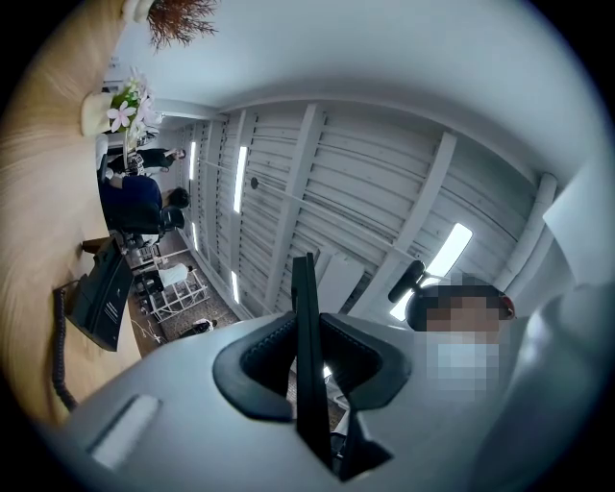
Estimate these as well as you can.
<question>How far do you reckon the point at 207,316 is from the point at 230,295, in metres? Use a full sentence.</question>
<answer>A string stretched from the point at 207,316 to the point at 230,295 would measure 1.04 m.</answer>
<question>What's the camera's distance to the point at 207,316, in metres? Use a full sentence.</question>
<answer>The photo places the point at 207,316 at a depth of 3.57 m.</answer>
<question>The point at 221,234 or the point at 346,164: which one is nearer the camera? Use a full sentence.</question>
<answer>Depth-wise, of the point at 221,234 and the point at 346,164, the nearer is the point at 346,164.</answer>
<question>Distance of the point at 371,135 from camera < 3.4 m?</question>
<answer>Yes.</answer>
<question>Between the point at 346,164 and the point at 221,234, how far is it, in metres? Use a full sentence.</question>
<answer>Taking depth into account, the point at 221,234 and the point at 346,164 are 4.21 m apart.</answer>
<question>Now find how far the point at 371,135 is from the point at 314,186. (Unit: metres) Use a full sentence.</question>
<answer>The distance from the point at 314,186 to the point at 371,135 is 1.08 m.</answer>
